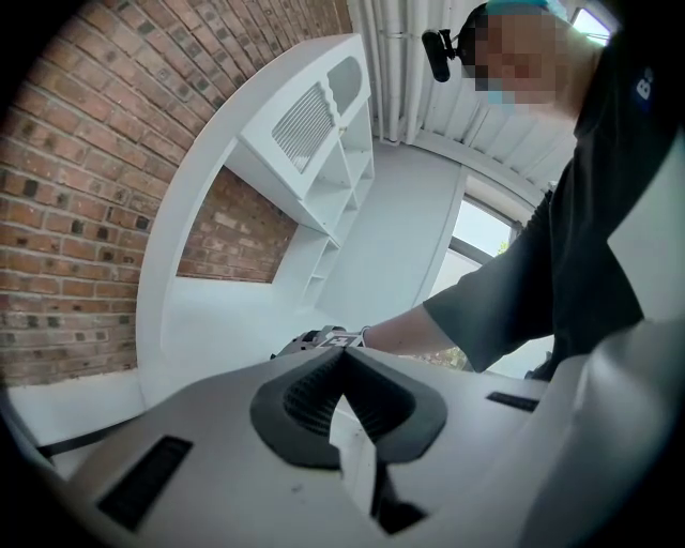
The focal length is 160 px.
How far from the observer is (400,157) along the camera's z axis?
60.14 inches

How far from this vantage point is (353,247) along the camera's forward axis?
4.987ft

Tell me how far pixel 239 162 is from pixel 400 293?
56.08 inches

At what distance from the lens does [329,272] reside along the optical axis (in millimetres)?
1183

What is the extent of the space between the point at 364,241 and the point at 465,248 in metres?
1.182

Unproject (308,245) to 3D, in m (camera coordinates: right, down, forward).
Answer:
(-0.205, -0.147, 0.938)

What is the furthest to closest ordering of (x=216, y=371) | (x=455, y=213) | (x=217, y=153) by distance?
1. (x=455, y=213)
2. (x=216, y=371)
3. (x=217, y=153)

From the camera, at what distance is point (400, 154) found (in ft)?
5.023

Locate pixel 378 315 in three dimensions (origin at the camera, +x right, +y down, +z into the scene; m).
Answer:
(0.318, 0.409, 1.423)

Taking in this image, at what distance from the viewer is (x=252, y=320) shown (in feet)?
1.963

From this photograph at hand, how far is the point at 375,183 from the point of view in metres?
1.546

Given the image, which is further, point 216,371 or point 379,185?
point 379,185

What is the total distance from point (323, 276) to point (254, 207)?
0.657m

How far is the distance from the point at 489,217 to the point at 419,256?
1277 mm

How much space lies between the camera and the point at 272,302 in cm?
88.3

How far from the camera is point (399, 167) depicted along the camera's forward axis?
1518 millimetres

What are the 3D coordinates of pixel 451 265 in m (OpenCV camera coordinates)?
(1.245, -0.051, 1.670)

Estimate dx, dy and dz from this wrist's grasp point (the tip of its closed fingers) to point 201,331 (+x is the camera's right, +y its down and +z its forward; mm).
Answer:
(-428, 128, 262)

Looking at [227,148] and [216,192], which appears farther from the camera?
[216,192]

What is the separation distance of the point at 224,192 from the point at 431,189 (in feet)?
5.702

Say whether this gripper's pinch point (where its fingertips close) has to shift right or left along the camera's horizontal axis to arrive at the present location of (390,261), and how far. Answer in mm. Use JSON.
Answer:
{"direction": "right", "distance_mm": 421}

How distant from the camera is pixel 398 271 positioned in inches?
56.26

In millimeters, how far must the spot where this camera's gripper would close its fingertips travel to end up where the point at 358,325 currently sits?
1421

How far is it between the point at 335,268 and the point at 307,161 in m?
1.127

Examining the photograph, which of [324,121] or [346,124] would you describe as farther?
[346,124]

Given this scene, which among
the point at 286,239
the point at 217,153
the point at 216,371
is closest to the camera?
the point at 217,153

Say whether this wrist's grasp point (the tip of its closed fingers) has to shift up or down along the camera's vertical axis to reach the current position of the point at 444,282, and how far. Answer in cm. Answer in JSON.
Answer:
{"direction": "down", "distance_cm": 8.0}
